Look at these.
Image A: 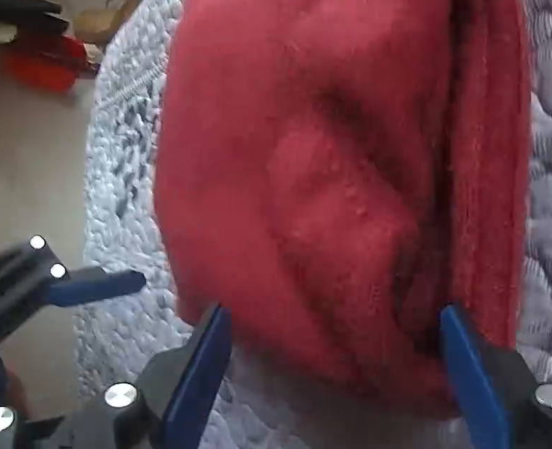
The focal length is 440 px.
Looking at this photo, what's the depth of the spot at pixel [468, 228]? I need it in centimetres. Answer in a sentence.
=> The camera is 12.1cm from the spot at pixel [468, 228].
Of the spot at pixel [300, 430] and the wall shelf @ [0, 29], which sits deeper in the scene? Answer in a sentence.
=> The wall shelf @ [0, 29] is deeper.
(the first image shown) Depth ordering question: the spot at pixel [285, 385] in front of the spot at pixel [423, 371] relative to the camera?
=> No.
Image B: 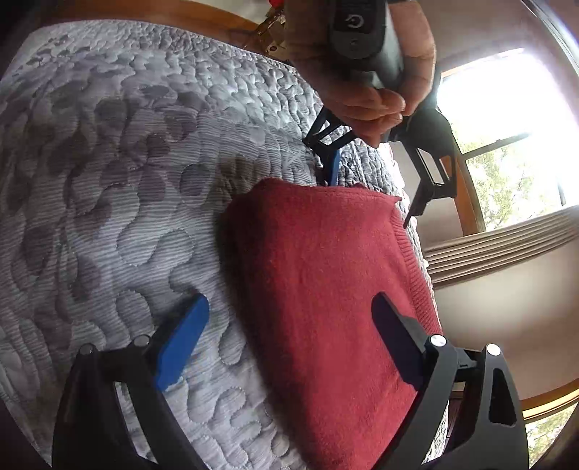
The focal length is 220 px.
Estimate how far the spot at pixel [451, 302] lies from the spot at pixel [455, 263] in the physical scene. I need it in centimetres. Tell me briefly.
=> ~37.6cm
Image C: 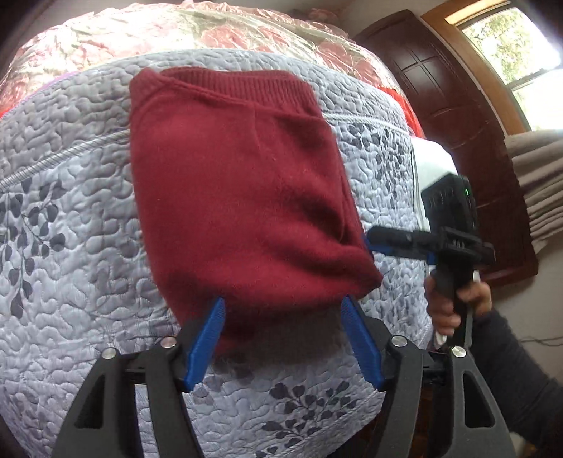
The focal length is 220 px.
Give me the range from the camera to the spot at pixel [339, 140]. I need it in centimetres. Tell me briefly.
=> Depth: 30.9cm.
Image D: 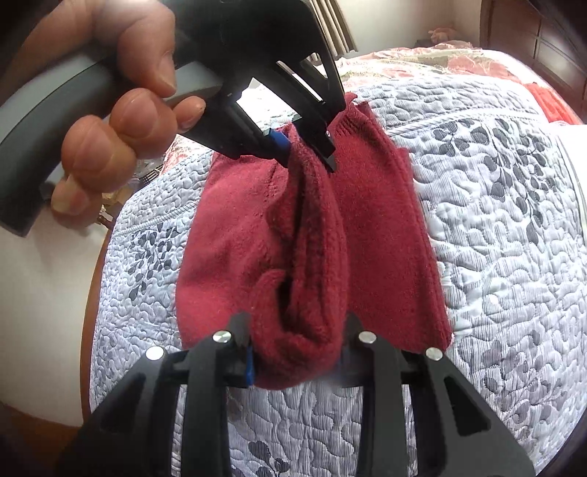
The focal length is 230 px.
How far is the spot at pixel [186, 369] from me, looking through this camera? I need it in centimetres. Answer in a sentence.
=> I'd estimate 6.4cm.
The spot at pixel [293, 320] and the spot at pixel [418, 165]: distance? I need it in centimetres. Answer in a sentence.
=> My estimate is 20.3cm.
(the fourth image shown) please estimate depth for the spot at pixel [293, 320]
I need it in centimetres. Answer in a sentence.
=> I'd estimate 9.0cm.
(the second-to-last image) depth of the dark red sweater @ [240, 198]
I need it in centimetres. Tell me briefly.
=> 18.0cm, roughly.
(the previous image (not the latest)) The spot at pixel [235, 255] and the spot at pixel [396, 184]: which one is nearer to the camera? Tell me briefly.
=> The spot at pixel [235, 255], I think.
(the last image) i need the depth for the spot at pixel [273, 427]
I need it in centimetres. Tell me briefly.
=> Close to 15.4cm.
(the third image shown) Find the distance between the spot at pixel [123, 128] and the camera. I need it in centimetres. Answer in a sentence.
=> I'd estimate 17.5cm.
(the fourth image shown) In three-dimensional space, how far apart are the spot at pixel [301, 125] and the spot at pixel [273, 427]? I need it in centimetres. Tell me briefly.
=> Around 24.2cm, point to point.
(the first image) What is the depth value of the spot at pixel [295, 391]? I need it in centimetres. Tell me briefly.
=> Roughly 21.8cm.
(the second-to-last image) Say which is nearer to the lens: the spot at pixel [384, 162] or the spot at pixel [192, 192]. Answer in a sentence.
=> The closer one is the spot at pixel [192, 192].
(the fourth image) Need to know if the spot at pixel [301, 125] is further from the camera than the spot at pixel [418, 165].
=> No.
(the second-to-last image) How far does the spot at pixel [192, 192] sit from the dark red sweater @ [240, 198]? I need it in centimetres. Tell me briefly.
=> Roughly 4.0cm.
